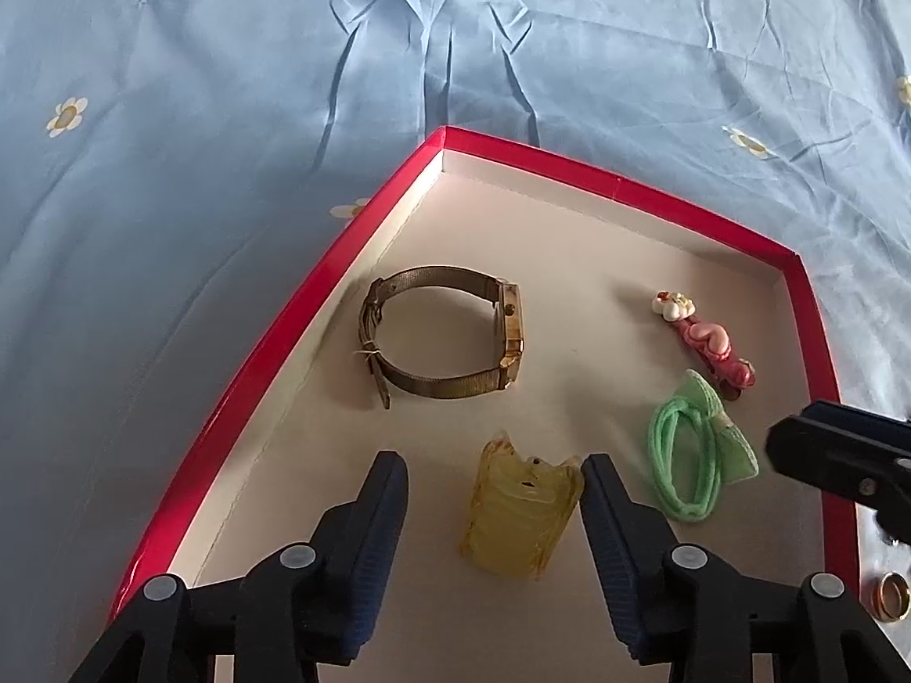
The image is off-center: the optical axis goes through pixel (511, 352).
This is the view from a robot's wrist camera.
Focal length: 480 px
**Question:** Report x, y, z in mm for the gold watch, relative to the camera, with axes x right, y down, z forward.
**Answer:** 5, -6, 165

**Question:** Estimate where the pink charm clip is relative to the camera in 3D, returning x, y, z in mm with axes x right, y down, z forward.
**Answer:** 93, -2, 194

